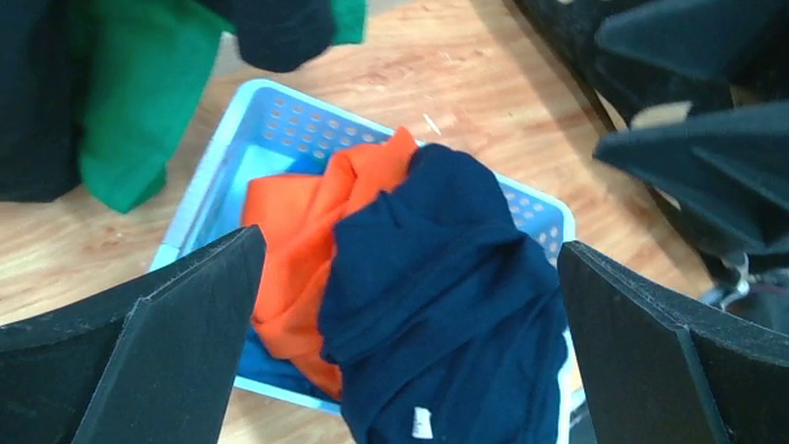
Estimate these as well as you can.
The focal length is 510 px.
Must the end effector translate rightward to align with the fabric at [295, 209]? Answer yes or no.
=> no
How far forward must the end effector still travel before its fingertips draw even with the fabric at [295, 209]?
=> 135 millimeters
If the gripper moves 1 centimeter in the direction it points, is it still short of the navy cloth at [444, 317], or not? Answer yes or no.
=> yes
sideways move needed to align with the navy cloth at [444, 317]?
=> 16 millimeters right
